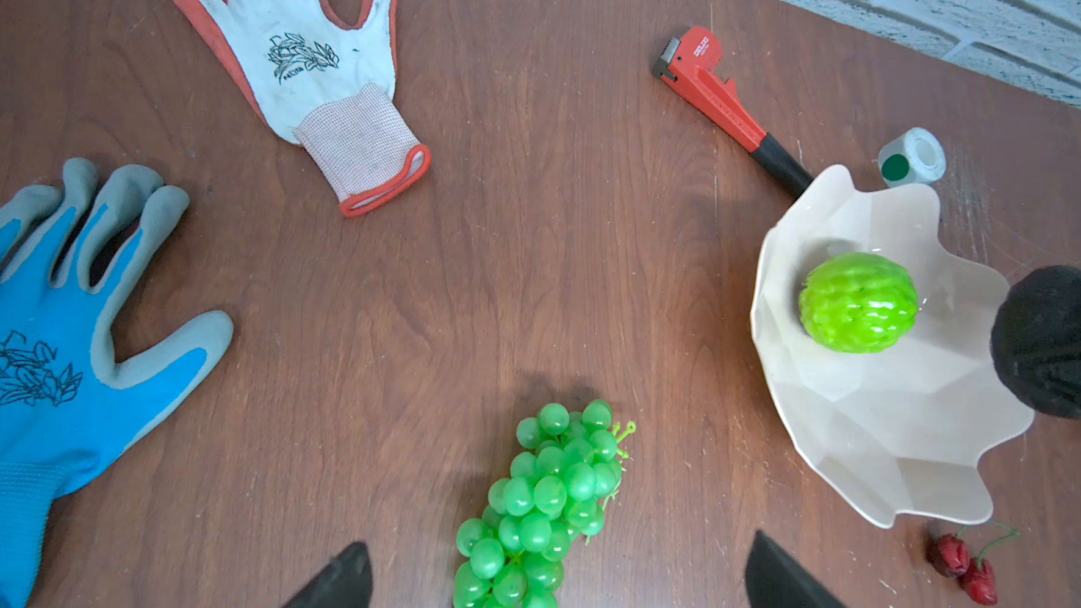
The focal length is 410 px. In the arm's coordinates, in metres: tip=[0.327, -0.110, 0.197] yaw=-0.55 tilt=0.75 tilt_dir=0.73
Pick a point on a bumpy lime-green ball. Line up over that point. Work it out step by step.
Bumpy lime-green ball: pixel (858, 298)
Going straight down, the gripper lands at: (485, 478)
Offset right in the picture ≈ 0.257 m
Offset up in the picture ≈ 0.114 m
Picture right, in the arm's axes = (cos(yaw), sin(yaw)) = (cos(-0.55), sin(-0.55)) = (0.853, -0.523)
Picture up, in the arm's axes = (-sin(yaw), cos(yaw)) = (0.523, 0.853)
Move = offset right × picture right + offset up × picture up = 0.257 × (0.853, -0.523) + 0.114 × (0.523, 0.853) = (0.279, -0.037) m
Goal = tip + move = (0.327, -0.110) + (0.279, -0.037) = (0.606, -0.147) m
Distance to move = √(0.279² + (-0.037)²) = 0.281 m
Lined up already (within 0.02 m)? 0.281 ≥ 0.02, so no
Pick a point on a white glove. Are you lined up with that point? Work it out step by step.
White glove: pixel (313, 69)
Going straight down, the gripper lands at: (485, 478)
Offset right in the picture ≈ -0.127 m
Offset up in the picture ≈ 0.252 m
Picture right, in the arm's axes = (cos(yaw), sin(yaw)) = (cos(-0.55), sin(-0.55)) = (0.853, -0.523)
Picture up, in the arm's axes = (-sin(yaw), cos(yaw)) = (0.523, 0.853)
Move = offset right × picture right + offset up × picture up = -0.127 × (0.853, -0.523) + 0.252 × (0.523, 0.853) = (0.023, 0.281) m
Goal = tip + move = (0.327, -0.110) + (0.023, 0.281) = (0.350, 0.171) m
Distance to move = √(0.023² + 0.281²) = 0.282 m
Lined up (within 0.02 m)? 0.282 ≥ 0.02, so no
